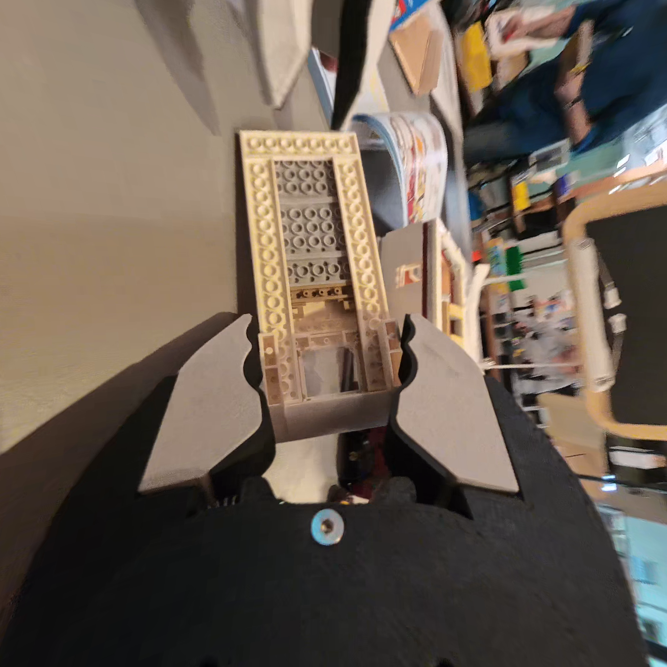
Q1. Using depth, how far is the spot at pixel 591,85 from the spot at pixel 361,634? Use inches.
A1. 90.3 inches

Q2. Using depth, how far is the spot at pixel 159,396 from the spot at pixel 27,376? Use inches.
A2. 1.6 inches

Q3. Using depth, how far is the spot at pixel 557,333 from the spot at pixel 266,456? Use inches.
A3. 95.3 inches

Q4. Please report the distance between the lens and the spot at pixel 261,546. Use inches.
A4. 1.9 inches

Q5. What distance is the spot at pixel 27,376 from the camera at? Use inches.
A5. 3.3 inches

Q6. Is the spot at pixel 591,85 further away from the camera than the spot at pixel 159,396?
A6. yep

